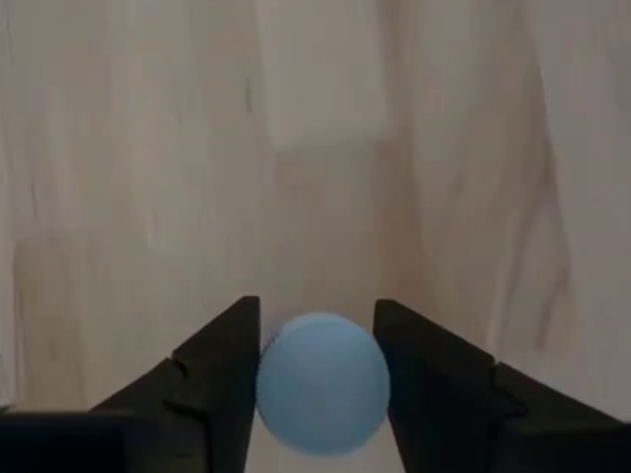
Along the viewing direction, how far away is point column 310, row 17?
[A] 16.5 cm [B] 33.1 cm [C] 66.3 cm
[A] 16.5 cm
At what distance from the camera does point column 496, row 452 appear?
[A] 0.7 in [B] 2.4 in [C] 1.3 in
[B] 2.4 in
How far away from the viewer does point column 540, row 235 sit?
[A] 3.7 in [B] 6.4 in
[B] 6.4 in
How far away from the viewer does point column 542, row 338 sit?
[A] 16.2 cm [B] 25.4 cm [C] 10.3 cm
[A] 16.2 cm
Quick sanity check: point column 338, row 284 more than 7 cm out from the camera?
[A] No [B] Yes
[B] Yes
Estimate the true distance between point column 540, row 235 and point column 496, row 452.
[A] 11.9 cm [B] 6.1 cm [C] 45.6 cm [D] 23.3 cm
[A] 11.9 cm
